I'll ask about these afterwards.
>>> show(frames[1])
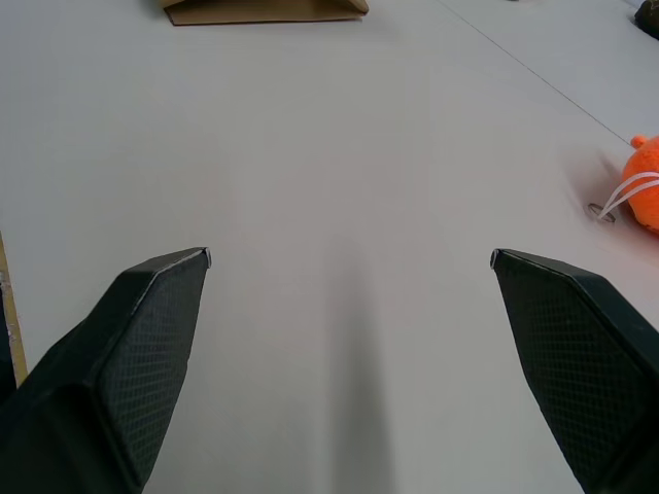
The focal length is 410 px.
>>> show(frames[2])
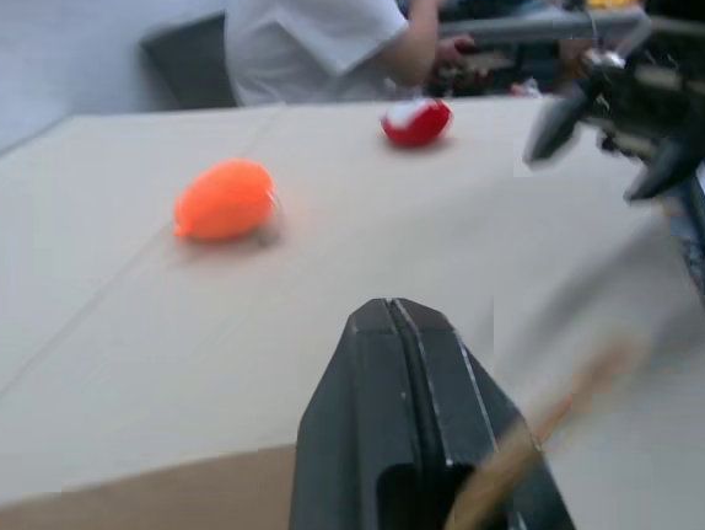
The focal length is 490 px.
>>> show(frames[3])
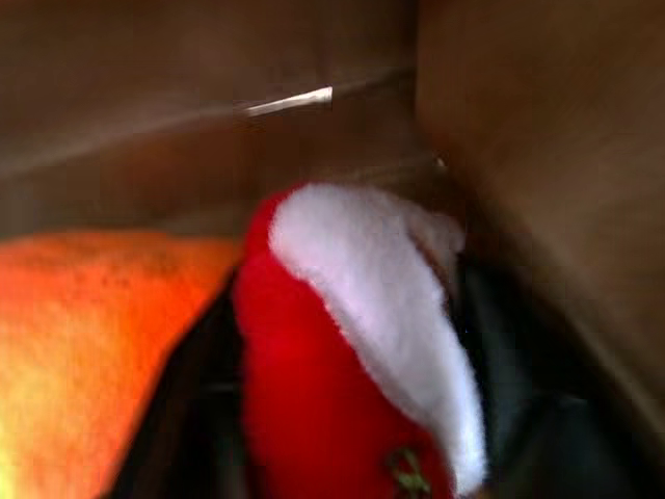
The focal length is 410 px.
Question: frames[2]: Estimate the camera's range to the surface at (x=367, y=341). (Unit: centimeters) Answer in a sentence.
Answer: In camera coordinates, the surface at (x=367, y=341) has a depth of 7.2 centimeters.

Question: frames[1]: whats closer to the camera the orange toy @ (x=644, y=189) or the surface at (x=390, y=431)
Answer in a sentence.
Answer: Looking at the orange toy @ (x=644, y=189) and the surface at (x=390, y=431), the camera sits closer to the surface at (x=390, y=431).

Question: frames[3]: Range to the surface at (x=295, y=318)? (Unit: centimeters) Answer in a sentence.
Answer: Along the camera's viewing axis, the surface at (x=295, y=318) is 7.0 centimeters out.

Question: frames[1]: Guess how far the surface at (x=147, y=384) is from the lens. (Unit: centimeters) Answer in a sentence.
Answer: Measured from the camera, the surface at (x=147, y=384) is 6.6 centimeters away.

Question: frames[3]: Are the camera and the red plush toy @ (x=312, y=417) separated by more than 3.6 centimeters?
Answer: Yep

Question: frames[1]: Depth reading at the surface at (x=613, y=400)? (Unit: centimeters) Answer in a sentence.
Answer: The camera's distance to the surface at (x=613, y=400) comes out to 6.0 centimeters.

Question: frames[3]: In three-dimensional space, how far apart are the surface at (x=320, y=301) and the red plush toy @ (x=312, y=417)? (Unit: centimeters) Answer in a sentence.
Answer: Taking depth into account, the surface at (x=320, y=301) and the red plush toy @ (x=312, y=417) are 1.8 centimeters apart.

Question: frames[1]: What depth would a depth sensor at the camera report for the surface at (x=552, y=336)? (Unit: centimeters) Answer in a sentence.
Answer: The surface at (x=552, y=336) sits 7.5 centimeters from the camera.

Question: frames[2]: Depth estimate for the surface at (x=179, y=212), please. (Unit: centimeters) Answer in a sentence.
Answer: The range from the camera to the surface at (x=179, y=212) is 40.1 centimeters.

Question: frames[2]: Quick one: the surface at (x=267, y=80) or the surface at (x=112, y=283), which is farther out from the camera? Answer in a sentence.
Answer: Between the surface at (x=112, y=283) and the surface at (x=267, y=80), the more distant from the lens is the surface at (x=267, y=80).

